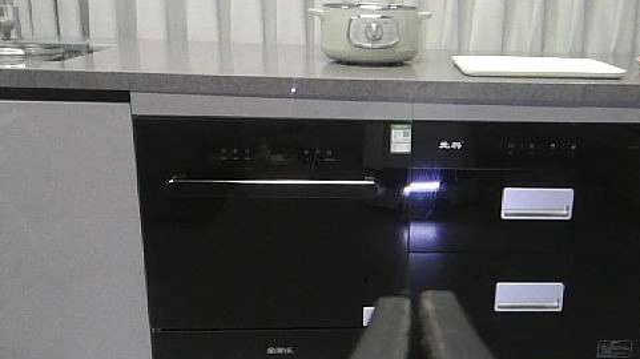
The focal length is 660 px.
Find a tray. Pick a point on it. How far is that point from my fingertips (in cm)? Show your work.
Where the fingertips would meet: at (410, 337), depth: about 12.0 cm
Tray: at (539, 65), depth: about 159.8 cm
Forward = object depth - fingertip depth = 159.8 - 12.0 = 147.8 cm
Right of the fingertips: about 31.7 cm
Down from the fingertips: about -29.2 cm
Distance = sqrt(forward^2 + right^2 + down^2) = sqrt(147.8^2 + 31.7^2 + (-29.2)^2) = 154.0 cm
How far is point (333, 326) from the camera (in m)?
1.55
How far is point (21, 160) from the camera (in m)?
1.37
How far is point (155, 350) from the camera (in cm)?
153.1
